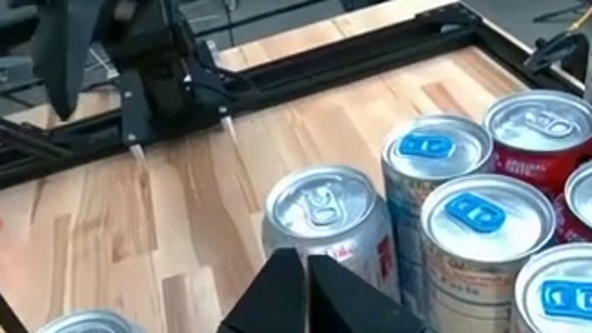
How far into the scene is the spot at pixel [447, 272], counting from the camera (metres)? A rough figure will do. Approximately 0.24 m.
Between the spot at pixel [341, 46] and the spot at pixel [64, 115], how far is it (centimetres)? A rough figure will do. Best guess: 53 cm.
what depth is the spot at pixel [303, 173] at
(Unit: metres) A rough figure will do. Around 0.31 m.
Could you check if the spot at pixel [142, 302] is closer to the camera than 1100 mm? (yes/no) yes
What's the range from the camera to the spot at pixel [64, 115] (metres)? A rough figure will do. About 0.27 m from the camera.
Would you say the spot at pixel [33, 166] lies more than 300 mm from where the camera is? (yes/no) yes
